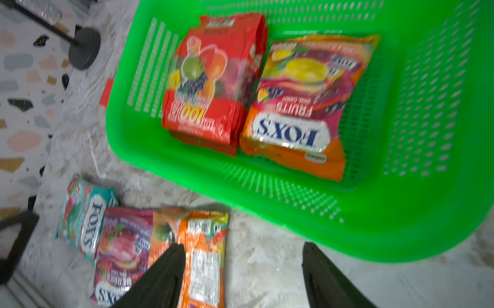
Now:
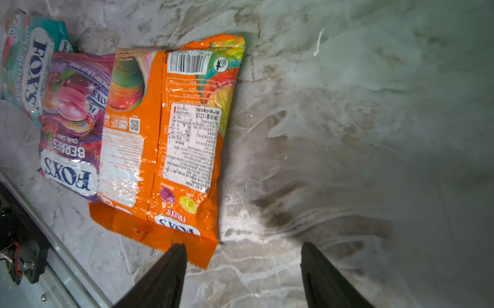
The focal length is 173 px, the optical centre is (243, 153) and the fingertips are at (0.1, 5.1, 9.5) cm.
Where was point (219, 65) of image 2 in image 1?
[216, 228]
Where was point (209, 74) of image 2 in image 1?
[211, 234]
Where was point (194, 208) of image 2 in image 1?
out of view
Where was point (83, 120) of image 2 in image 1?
[131, 259]
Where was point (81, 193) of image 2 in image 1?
out of view
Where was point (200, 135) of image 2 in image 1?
[210, 269]
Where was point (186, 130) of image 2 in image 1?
[201, 266]
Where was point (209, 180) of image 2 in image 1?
[218, 298]
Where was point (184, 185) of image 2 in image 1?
[203, 302]
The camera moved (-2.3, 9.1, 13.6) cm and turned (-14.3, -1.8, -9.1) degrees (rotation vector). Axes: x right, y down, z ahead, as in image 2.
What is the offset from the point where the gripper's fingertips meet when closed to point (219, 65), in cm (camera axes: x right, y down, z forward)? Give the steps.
Match in image 1: (216, 228)
Lens distortion: small, but non-square pixels can throw off triangulation
Depth by eye: about 12.8 cm
Right of the camera: about -1.8 cm
Down from the camera: about -6.1 cm
Offset = (right, down, depth) - fingertips = (-1.8, -6.1, 12.8) - (0.1, 5.1, 9.5) = (-1.9, -11.2, 3.3) cm
Between the fingers? no
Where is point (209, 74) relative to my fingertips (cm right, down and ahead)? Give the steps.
Match in image 1: (211, 234)
Lens distortion: small, but non-square pixels can throw off triangulation
Depth by eye: about 12.9 cm
Right of the camera: about -2.6 cm
Down from the camera: about -5.5 cm
Offset = (right, down, depth) - fingertips = (-2.6, -5.5, 12.9) - (0.1, 5.1, 9.5) = (-2.7, -10.6, 3.4) cm
Between the fingers? no
